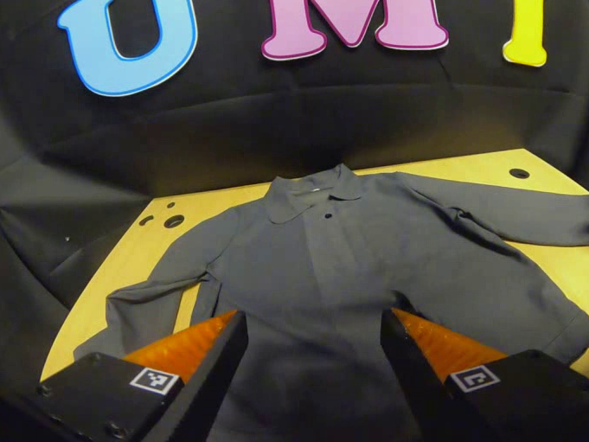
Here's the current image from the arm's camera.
Looking through the camera, pixel (x=251, y=277) is about 426 mm away.
The distance from the camera to pixel (x=286, y=103) is 499 mm.
The estimated depth of pixel (x=228, y=173) from the camera is 657 mm.
From the lens, pixel (x=379, y=12) is about 333 mm away.
Looking through the camera, pixel (x=318, y=336) is about 304 mm away.
Pixel (x=451, y=201) is at a depth of 462 mm.
The camera is separated from pixel (x=228, y=210) by 604 mm.
